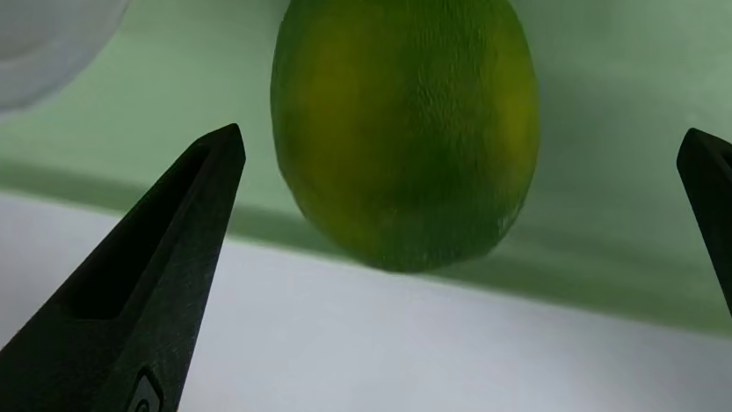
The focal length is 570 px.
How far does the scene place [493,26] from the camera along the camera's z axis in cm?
11.3

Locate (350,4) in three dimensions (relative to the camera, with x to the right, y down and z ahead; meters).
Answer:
(-0.003, -0.040, 0.111)

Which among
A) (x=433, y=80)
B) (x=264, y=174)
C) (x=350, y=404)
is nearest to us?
(x=433, y=80)

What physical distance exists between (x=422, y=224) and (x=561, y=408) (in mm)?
152

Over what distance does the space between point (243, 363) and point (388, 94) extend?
7.31 inches

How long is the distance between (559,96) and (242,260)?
134mm

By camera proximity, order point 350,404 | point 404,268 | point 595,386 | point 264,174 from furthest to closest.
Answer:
1. point 350,404
2. point 595,386
3. point 264,174
4. point 404,268

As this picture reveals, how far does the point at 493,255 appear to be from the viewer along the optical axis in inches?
7.75

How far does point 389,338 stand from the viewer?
23.4 centimetres

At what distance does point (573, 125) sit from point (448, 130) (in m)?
0.070

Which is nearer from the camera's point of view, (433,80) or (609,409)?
(433,80)

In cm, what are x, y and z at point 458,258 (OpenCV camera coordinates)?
(2.2, 1.2, 13.5)

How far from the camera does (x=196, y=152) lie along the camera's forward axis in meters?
0.110

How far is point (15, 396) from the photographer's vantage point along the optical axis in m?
0.068

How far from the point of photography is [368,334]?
9.27 inches

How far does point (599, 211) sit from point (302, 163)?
0.105m

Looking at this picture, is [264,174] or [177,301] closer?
[177,301]

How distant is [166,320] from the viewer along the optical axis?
87 millimetres

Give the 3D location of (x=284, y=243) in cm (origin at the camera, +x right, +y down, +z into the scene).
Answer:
(-2.9, 1.3, 21.0)

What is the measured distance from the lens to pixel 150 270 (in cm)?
8.4

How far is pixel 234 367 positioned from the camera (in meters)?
0.265

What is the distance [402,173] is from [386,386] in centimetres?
15.7
